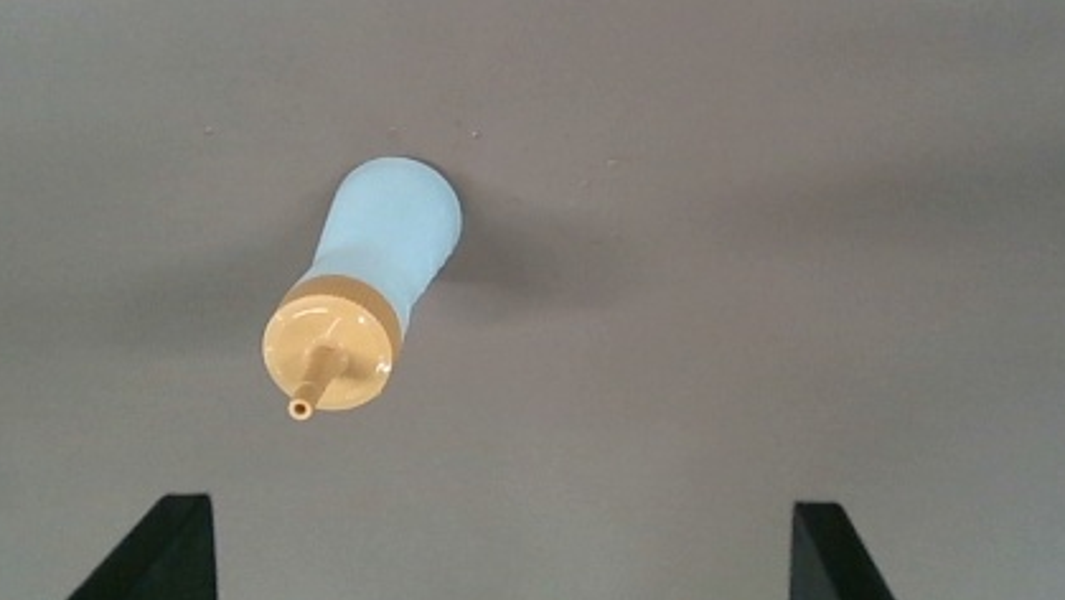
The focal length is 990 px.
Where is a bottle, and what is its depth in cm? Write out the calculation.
Position in the image: (334, 336)
Edge pixels: (311, 266), (408, 315)
Span in the image = sqrt((408 - 311)**2 + (315 - 266)**2) = 109 px
Actual span ~ 4.7 cm
Depth = focal length * actual span / span in the image = 990 * 4.7 / 109 = 42.7 cm
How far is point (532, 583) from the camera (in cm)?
62.4
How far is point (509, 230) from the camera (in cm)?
54.9
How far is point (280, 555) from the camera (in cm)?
62.0
